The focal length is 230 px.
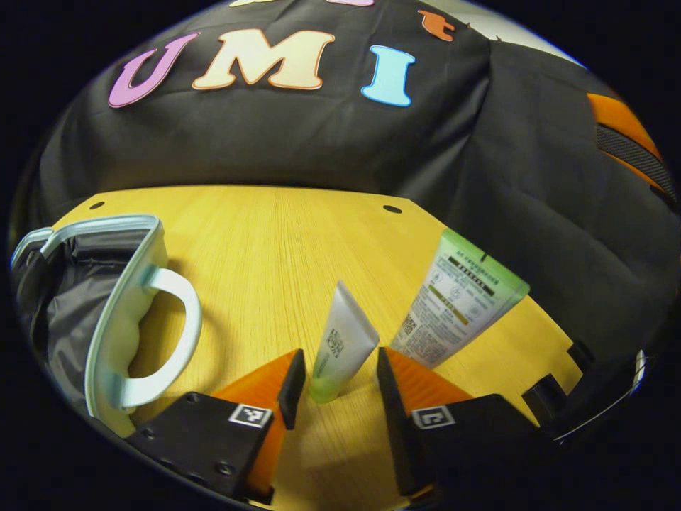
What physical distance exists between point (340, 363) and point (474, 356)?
0.20m

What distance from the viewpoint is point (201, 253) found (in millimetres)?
275

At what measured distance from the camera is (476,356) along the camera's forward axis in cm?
20.4

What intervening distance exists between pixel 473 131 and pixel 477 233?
44.2cm

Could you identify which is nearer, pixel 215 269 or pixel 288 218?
pixel 215 269

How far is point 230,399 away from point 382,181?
71.0 cm

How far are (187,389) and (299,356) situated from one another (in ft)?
0.34

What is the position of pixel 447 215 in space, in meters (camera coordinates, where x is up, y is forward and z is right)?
(0.188, 0.840, 0.433)

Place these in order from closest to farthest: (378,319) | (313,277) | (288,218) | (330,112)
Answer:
1. (378,319)
2. (313,277)
3. (288,218)
4. (330,112)

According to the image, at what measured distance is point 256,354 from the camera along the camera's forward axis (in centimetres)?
16.8

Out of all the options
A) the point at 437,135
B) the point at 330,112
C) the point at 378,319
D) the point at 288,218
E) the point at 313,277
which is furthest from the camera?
the point at 437,135

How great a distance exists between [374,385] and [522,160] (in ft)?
2.79

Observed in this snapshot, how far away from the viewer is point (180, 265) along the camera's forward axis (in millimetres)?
243

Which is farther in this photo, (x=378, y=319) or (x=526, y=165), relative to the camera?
(x=526, y=165)

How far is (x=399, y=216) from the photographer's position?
0.54m

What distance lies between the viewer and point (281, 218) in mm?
412

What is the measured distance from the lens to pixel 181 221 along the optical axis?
34.2 cm

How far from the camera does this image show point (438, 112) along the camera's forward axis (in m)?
0.55

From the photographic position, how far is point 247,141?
481mm

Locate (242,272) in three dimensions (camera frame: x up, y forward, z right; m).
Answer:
(-0.024, 0.259, -0.120)

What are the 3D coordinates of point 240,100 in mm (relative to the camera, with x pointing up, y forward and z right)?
(443, 400, -254)

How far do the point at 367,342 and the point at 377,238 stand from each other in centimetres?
33.4

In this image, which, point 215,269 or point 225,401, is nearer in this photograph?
point 225,401
